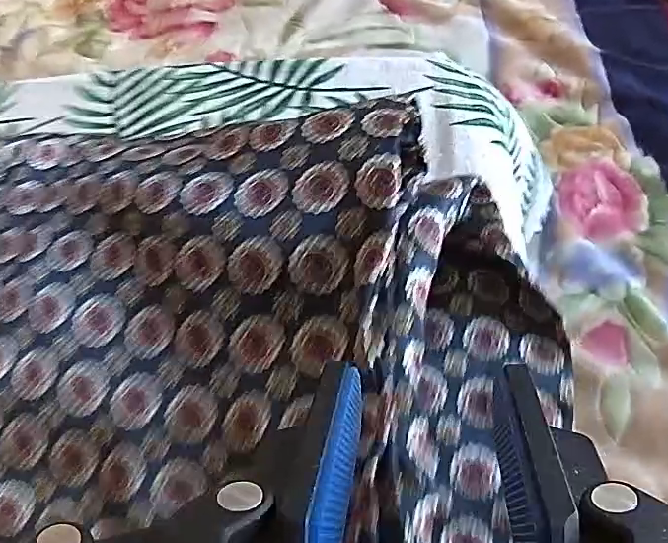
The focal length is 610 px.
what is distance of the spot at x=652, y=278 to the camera Approximately 54.1 centimeters.
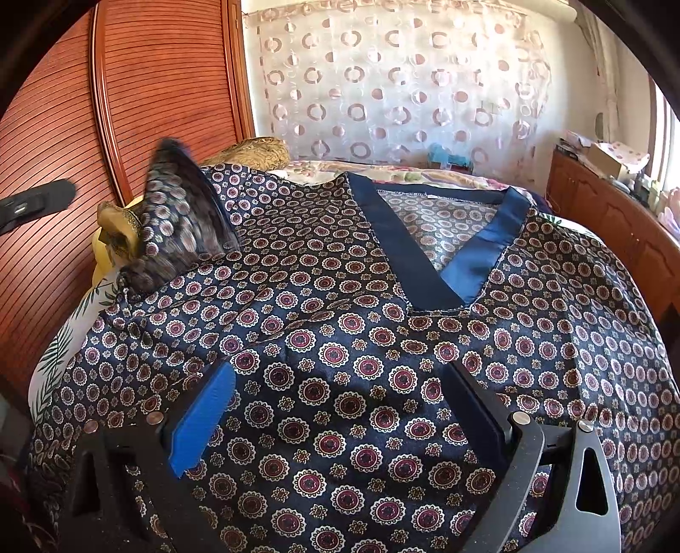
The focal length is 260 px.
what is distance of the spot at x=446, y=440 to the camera Approximately 12.4 centimeters.
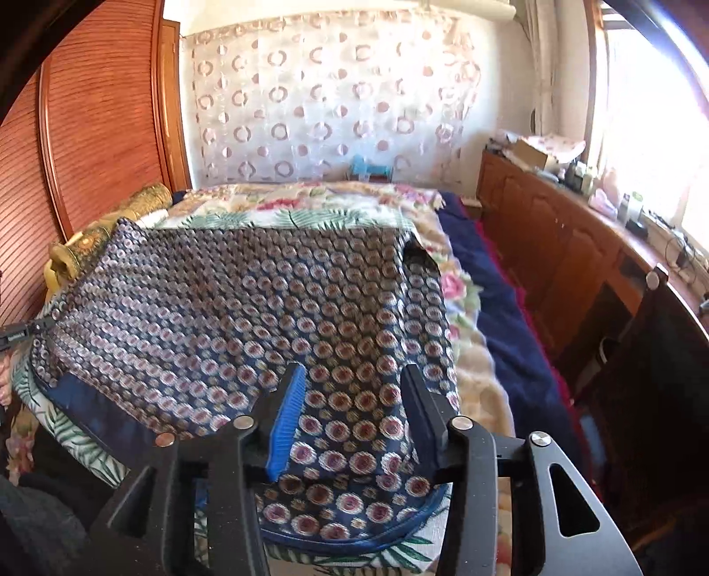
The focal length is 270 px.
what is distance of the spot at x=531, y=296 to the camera Approximately 124.6 centimeters.
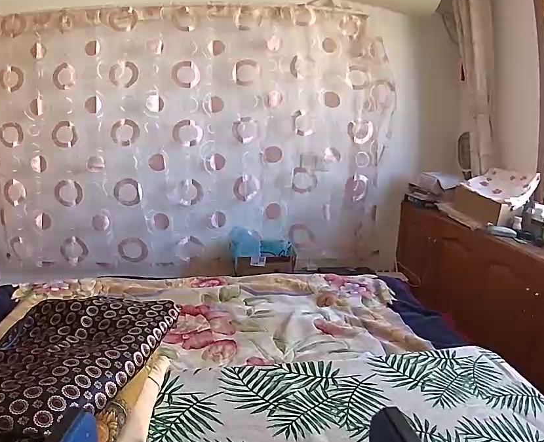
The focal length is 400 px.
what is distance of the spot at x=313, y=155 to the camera Approximately 216.3 centimeters.
